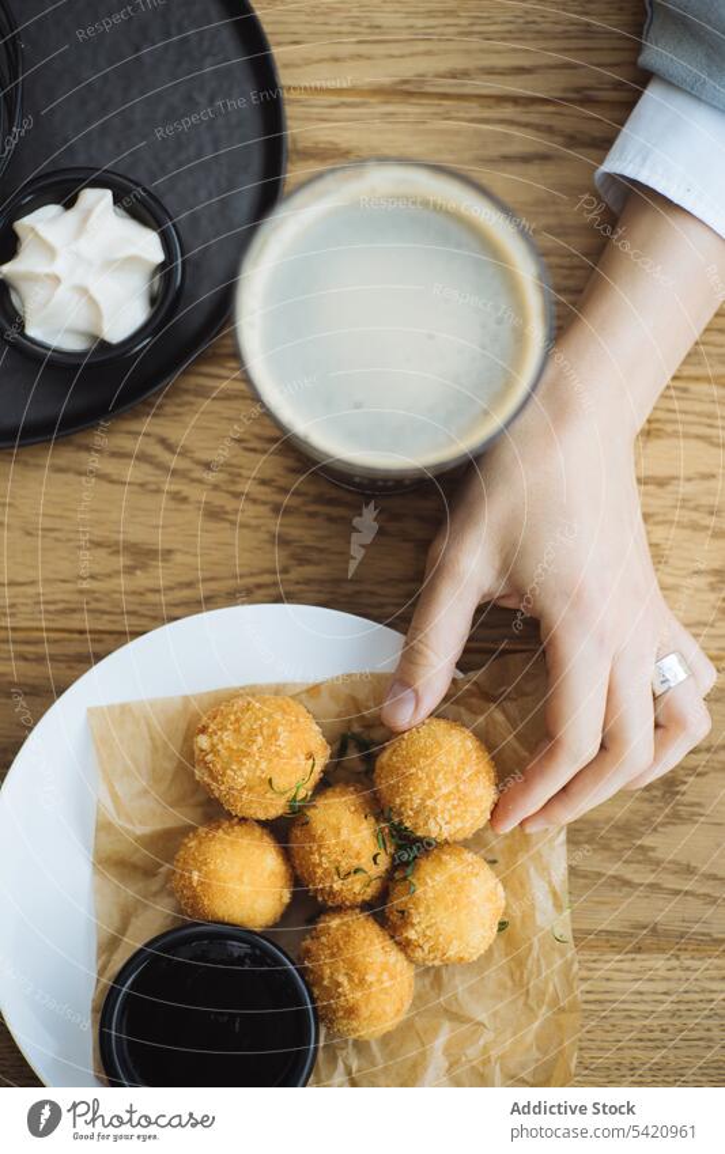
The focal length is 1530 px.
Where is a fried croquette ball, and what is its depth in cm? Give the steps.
Position in the image: (260, 755)
Edge pixels: (195, 752), (327, 759)
Span in the image = √((327 - 195)² + (759 - 752)²) = 132 px
Physical span ≈ 4.6 cm
Depth = focal length × physical span / span in the image = 1530 × 4.6 / 132 = 53.3 cm
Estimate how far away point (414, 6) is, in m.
0.571
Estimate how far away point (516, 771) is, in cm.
55.3
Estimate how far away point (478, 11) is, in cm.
57.1
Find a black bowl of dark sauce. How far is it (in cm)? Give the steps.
Position in the image: (208, 1014)
Edge pixels: (102, 1014), (314, 1011)
Span in the image = √((314 - 102)² + (1014 - 1011)²) = 212 px
Physical span ≈ 7.0 cm
Depth = focal length × physical span / span in the image = 1530 × 7.0 / 212 = 50.5 cm
